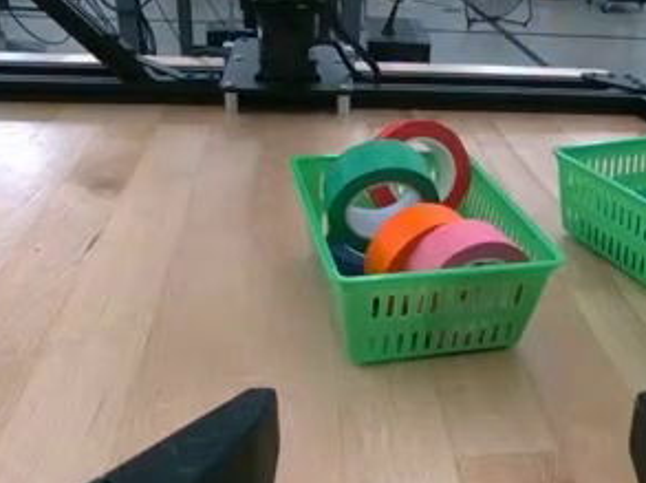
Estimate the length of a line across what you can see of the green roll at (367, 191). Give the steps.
Actual size ≈ 6.0 cm
Endpoints: (326, 220), (421, 156)
Size in pixels = √((421 - 326)² + (220 - 156)²) = 115 px
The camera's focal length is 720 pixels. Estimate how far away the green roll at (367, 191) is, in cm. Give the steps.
Distance from the camera = focal length · actual size / size in pixels = 720 · 6.0 / 115 = 37.6 cm
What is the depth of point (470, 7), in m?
3.433
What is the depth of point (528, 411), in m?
0.331
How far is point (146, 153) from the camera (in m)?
0.576
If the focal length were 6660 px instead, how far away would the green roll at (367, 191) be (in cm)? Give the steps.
Distance from the camera = focal length · actual size / size in pixels = 6660 · 6.0 / 115 = 347.5 cm
